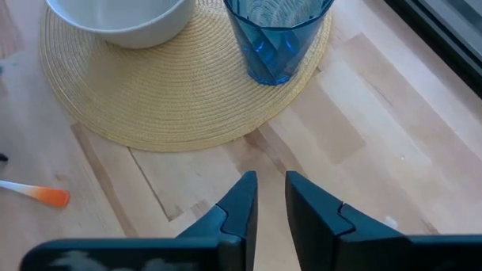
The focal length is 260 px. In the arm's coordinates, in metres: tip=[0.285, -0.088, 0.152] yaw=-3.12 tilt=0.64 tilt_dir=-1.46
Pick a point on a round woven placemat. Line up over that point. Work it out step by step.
Round woven placemat: at (169, 97)
Going straight down, the gripper lands at: (275, 203)
Error right in the picture ≈ -0.118 m
Error up in the picture ≈ 0.118 m
Picture right, in the arm's axes = (cos(yaw), sin(yaw)) = (cos(-3.12), sin(-3.12)) = (-1.000, -0.022)
Picture up, in the arm's axes = (-sin(yaw), cos(yaw)) = (0.022, -1.000)
Move = error right × picture right + error up × picture up = -0.118 × (-1.000, -0.022) + 0.118 × (0.022, -1.000) = (0.121, -0.115) m
Goal = tip + move = (0.285, -0.088) + (0.121, -0.115) = (0.406, -0.203) m
Distance to move = √(0.121² + (-0.115)²) = 0.167 m
Lined up already (within 0.02 m)? 0.167 ≥ 0.02, so no
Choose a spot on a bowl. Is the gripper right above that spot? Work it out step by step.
Bowl: at (89, 14)
Going straight down, the gripper lands at: (275, 203)
Error right in the picture ≈ -0.223 m
Error up in the picture ≈ 0.225 m
Picture right, in the arm's axes = (cos(yaw), sin(yaw)) = (cos(-3.12), sin(-3.12)) = (-1.000, -0.022)
Picture up, in the arm's axes = (-sin(yaw), cos(yaw)) = (0.022, -1.000)
Move = error right × picture right + error up × picture up = -0.223 × (-1.000, -0.022) + 0.225 × (0.022, -1.000) = (0.228, -0.220) m
Goal = tip + move = (0.285, -0.088) + (0.228, -0.220) = (0.513, -0.308) m
Distance to move = √(0.228² + (-0.220)²) = 0.317 m
Lined up (within 0.02 m)? 0.317 ≥ 0.02, so no
